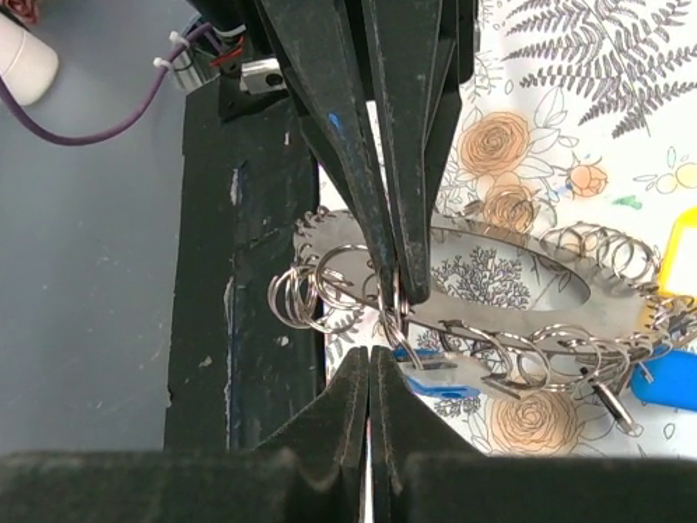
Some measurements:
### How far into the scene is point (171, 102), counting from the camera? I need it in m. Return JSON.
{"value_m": 0.495}

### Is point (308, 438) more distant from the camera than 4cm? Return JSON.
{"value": true}

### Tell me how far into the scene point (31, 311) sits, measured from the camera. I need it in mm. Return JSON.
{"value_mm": 500}

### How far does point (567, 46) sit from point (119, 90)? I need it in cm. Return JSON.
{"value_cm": 43.5}

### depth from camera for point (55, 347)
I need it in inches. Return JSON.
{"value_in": 18.1}

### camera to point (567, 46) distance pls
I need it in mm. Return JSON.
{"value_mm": 295}

